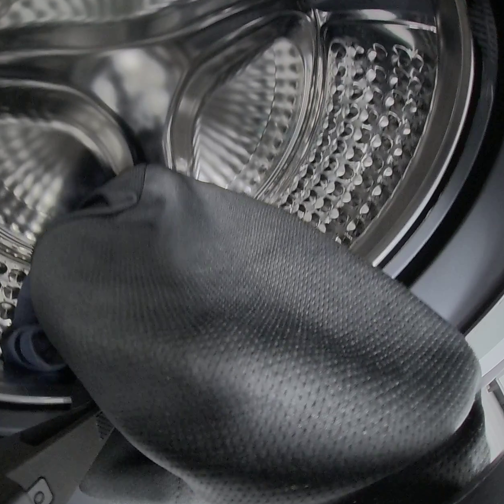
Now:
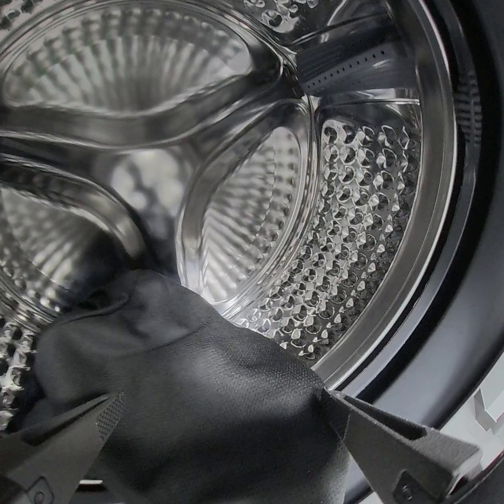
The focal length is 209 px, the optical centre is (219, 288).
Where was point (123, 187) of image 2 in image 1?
[106, 94]
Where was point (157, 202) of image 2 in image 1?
[143, 111]
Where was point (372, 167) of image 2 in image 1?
[382, 87]
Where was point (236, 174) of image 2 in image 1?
[231, 87]
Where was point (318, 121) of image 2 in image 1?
[325, 38]
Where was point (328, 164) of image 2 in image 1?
[335, 81]
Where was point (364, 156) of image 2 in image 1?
[374, 75]
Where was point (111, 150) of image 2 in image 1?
[92, 53]
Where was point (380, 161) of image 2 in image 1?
[391, 82]
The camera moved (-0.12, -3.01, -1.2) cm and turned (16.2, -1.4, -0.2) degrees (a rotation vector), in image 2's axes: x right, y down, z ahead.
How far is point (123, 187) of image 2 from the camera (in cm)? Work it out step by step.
Same point in image 1: (106, 94)
Lens distortion: too large to triangulate
Depth ≈ 20.3 cm
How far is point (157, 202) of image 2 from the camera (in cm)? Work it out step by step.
Same point in image 1: (143, 111)
Lens distortion: too large to triangulate
Depth ≈ 22.2 cm
